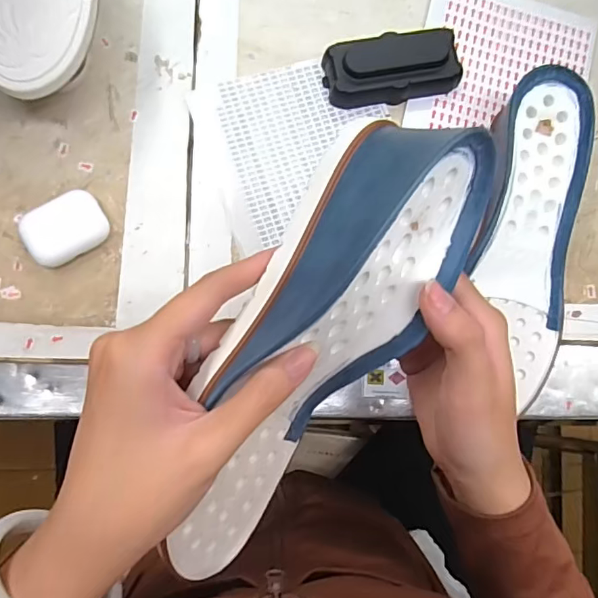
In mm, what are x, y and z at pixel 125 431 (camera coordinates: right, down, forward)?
(-69, 53, 197)

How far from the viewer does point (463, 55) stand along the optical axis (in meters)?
0.423

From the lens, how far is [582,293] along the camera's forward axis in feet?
1.342

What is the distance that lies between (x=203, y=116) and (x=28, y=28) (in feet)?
0.418

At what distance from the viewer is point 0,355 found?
1.204 feet

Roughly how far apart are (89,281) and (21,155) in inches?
4.32

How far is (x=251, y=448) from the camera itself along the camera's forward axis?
28.1 centimetres

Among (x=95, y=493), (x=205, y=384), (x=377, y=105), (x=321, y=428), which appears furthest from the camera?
(x=321, y=428)

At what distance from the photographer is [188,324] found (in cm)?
21.0

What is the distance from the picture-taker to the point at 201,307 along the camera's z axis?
21.5 cm

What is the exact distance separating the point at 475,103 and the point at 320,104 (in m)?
0.131

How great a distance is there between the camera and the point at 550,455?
1.183 m

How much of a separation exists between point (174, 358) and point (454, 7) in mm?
398

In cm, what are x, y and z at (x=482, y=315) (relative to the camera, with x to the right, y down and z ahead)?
(9.4, 0.9, 25.5)

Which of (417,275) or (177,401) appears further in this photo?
(417,275)

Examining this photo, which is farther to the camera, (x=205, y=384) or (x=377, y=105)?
(x=377, y=105)

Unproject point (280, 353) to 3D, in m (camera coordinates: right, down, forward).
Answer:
(-0.008, 0.025, 0.227)

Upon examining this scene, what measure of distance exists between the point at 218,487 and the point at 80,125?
294 mm

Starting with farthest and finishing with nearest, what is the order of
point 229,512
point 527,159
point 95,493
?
point 527,159
point 229,512
point 95,493

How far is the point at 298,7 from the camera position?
416 millimetres

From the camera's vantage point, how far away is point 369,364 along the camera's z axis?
0.260 metres

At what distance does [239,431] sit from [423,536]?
33.5cm

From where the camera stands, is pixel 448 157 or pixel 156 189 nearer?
pixel 448 157
